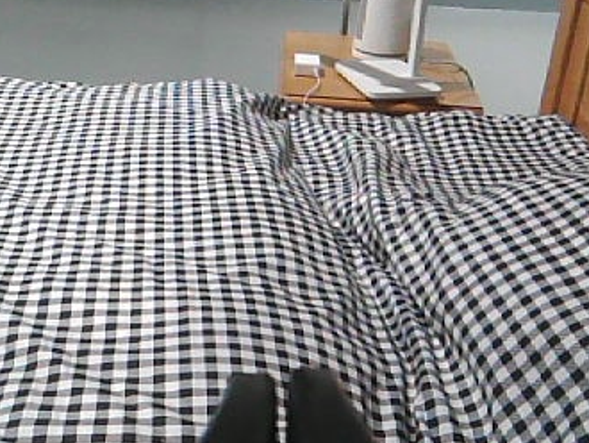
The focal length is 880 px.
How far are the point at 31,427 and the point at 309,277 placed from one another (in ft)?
1.174

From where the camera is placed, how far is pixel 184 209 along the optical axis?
101.9 cm

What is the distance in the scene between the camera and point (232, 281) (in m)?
0.875

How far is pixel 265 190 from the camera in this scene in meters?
1.071

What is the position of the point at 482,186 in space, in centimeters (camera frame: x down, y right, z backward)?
(-4.9, 27.1, -126.9)

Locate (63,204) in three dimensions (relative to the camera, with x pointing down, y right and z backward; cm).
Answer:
(-1.9, -27.0, -102.8)

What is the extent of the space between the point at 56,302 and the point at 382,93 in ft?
3.424

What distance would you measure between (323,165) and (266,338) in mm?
537

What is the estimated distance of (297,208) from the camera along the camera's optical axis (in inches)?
41.54

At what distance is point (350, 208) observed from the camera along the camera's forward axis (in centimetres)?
114.3

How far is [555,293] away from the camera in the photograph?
80.0cm

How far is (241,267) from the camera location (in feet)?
2.966

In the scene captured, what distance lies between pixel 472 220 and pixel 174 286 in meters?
0.333

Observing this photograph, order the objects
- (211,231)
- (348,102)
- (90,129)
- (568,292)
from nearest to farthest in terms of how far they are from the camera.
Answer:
(568,292) → (211,231) → (90,129) → (348,102)

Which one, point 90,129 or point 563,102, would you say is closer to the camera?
point 90,129

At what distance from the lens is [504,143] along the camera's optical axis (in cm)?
141.8

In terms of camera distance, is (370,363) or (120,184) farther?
(120,184)

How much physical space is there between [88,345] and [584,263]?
1.488 feet

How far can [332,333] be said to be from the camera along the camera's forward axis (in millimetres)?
841

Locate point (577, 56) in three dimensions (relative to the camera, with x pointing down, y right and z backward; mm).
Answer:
(-282, 484, -1518)

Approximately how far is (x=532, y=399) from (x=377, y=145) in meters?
0.661

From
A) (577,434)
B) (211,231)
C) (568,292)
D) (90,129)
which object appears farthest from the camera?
(90,129)

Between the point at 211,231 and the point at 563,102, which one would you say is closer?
the point at 211,231
